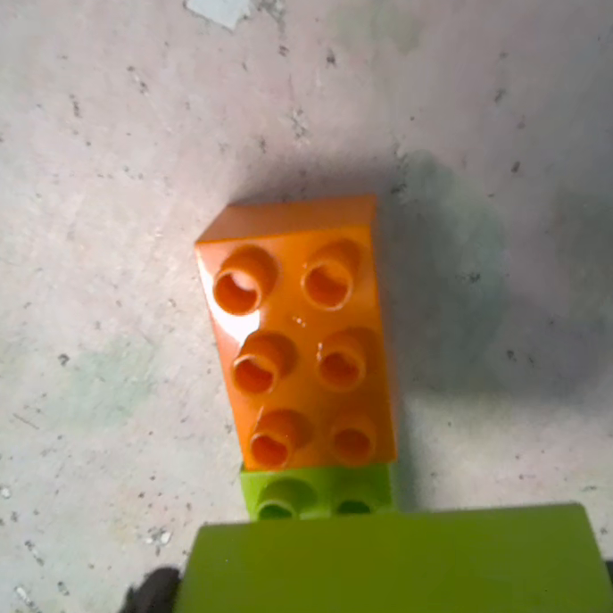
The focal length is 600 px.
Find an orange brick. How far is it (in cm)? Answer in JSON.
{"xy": [283, 259], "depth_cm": 10.4}
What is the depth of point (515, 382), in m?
0.136
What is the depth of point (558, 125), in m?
0.117
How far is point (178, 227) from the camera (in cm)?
12.9
